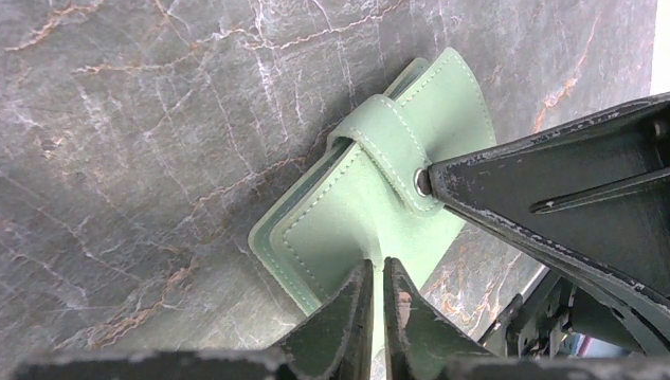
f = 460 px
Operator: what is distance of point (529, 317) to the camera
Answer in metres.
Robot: around 0.298 metres
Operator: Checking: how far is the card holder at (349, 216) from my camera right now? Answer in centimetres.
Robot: around 14.4 centimetres
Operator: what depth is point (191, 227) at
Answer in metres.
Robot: around 0.130 metres
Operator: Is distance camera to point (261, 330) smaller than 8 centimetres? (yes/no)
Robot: no
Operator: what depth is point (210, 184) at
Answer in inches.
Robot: around 5.2 inches
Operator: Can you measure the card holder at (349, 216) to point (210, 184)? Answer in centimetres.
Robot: around 4.2 centimetres
